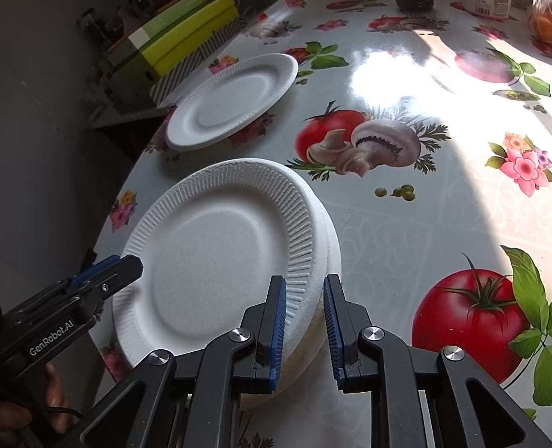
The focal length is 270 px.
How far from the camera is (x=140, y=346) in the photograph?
15.0cm

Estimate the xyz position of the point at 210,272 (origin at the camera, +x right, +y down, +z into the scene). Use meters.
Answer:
(-0.042, 0.031, 0.165)

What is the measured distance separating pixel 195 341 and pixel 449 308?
0.474 ft

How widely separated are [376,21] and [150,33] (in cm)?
41.9

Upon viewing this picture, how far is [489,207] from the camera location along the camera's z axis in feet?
0.393

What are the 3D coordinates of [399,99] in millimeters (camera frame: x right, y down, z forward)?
(103, -106, 189)

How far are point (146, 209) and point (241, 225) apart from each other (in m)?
0.149

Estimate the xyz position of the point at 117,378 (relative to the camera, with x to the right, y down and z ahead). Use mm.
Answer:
(-141, 134, 171)

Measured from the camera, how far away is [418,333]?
4.35 inches

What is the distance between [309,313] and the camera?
116mm

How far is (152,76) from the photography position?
41.8 centimetres

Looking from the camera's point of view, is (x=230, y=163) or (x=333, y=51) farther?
(x=333, y=51)

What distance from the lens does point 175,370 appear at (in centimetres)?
6.8

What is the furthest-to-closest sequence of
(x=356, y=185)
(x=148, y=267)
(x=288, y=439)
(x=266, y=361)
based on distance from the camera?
(x=148, y=267) → (x=356, y=185) → (x=288, y=439) → (x=266, y=361)

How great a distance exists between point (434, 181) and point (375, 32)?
26.2 centimetres

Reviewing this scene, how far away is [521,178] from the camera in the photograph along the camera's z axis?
0.377 ft

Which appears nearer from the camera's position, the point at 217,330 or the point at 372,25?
the point at 217,330

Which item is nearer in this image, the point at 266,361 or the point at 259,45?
the point at 266,361

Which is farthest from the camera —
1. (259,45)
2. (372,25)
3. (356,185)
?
(259,45)

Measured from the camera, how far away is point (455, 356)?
0.058 m

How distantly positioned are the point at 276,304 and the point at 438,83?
22.9 cm

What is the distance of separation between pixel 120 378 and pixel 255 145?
0.243 metres

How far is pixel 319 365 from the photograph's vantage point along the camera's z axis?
0.124 m
